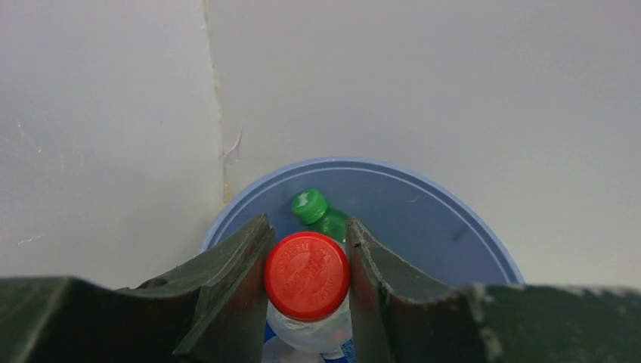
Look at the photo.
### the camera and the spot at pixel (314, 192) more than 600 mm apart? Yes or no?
no

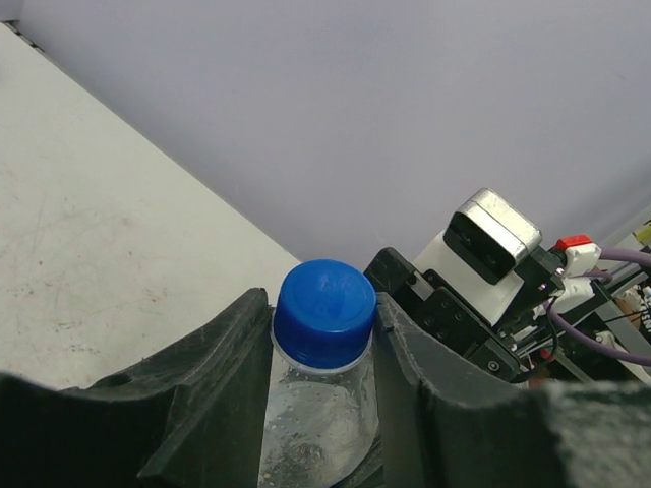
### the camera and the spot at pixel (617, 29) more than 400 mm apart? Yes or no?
yes

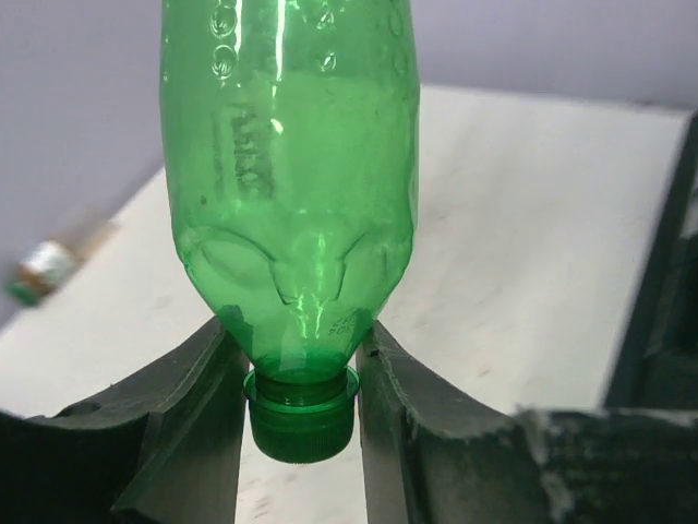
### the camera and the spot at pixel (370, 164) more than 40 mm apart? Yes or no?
yes

